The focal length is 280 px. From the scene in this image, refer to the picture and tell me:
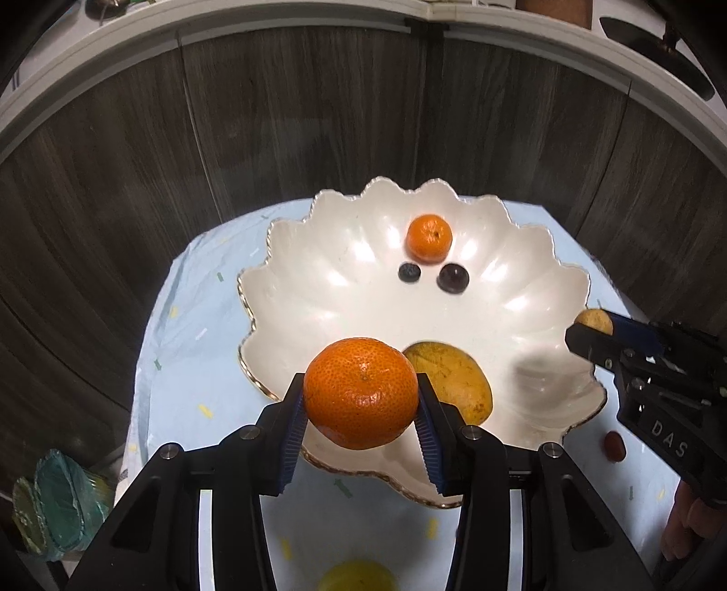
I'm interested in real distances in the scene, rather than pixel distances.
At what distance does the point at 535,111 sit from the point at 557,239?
22.2 cm

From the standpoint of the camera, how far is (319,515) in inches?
5.70

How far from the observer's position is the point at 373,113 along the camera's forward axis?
1.373 ft

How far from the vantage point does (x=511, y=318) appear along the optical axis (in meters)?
0.236

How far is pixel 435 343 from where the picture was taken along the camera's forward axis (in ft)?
0.628

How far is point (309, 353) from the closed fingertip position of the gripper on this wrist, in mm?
82

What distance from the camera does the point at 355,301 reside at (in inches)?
9.80

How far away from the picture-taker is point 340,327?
0.231m

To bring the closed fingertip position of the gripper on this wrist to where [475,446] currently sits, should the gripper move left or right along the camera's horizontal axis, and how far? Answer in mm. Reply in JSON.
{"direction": "right", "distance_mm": 32}

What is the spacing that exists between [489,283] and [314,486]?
0.784 ft

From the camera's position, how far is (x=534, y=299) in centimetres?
23.2

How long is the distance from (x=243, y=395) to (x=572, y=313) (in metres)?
0.282

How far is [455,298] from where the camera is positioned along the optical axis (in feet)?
0.828

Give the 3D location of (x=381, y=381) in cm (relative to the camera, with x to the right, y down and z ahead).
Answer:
(0.7, 2.5, 9.3)

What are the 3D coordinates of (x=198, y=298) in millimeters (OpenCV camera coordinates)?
(-165, -10, 252)

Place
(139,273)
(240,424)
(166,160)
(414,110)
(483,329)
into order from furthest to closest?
(414,110) → (139,273) → (166,160) → (483,329) → (240,424)

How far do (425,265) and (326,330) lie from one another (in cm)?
12.1

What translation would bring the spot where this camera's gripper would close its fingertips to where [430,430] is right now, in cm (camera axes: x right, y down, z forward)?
(2.2, 0.3, -5.0)

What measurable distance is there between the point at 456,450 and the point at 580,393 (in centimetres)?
14.7

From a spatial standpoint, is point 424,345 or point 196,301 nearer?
point 424,345

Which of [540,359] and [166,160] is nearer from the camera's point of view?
[540,359]

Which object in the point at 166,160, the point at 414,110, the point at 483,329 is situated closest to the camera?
the point at 483,329

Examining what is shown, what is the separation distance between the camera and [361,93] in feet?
1.226

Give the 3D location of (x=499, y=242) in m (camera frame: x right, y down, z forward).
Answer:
(0.144, -0.069, 0.260)

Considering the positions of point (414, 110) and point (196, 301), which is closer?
point (196, 301)

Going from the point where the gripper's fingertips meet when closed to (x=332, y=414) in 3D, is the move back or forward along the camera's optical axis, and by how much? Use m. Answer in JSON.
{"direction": "back", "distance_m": 0.043}

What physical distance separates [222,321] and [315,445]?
0.544 feet
